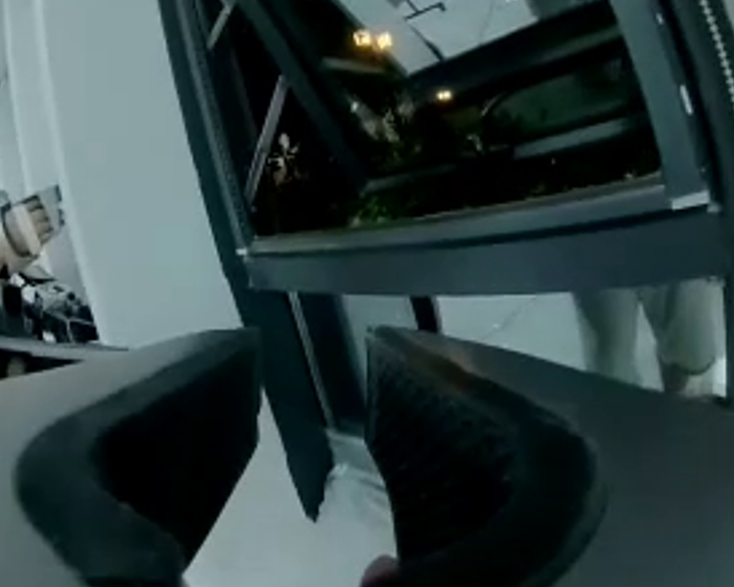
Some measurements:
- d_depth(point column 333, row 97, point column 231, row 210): 16.4 centimetres
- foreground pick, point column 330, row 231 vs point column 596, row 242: point column 596, row 242
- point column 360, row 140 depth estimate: 97.0 centimetres
